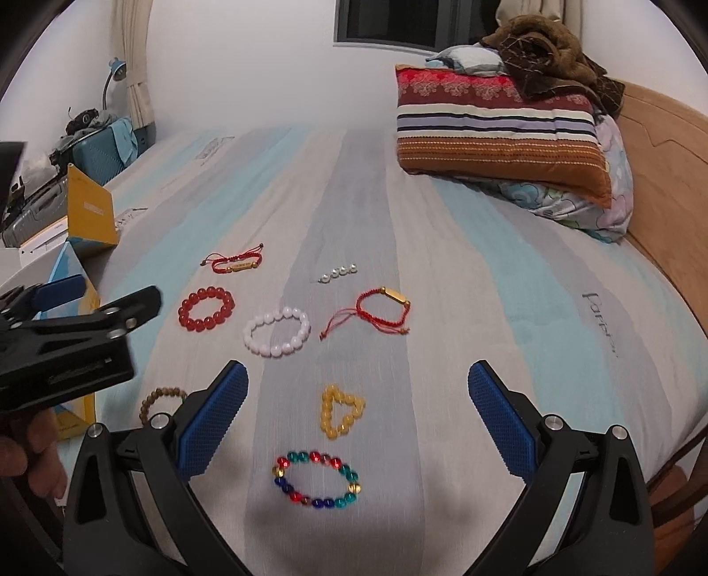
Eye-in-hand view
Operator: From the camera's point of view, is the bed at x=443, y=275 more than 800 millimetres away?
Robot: nope
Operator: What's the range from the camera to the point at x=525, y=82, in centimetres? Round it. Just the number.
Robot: 49
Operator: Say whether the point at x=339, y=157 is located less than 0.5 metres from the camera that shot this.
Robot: nope
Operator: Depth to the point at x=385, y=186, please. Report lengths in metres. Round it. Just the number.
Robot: 0.65
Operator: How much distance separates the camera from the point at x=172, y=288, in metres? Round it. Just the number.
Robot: 0.32
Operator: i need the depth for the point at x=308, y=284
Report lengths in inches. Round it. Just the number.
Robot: 14
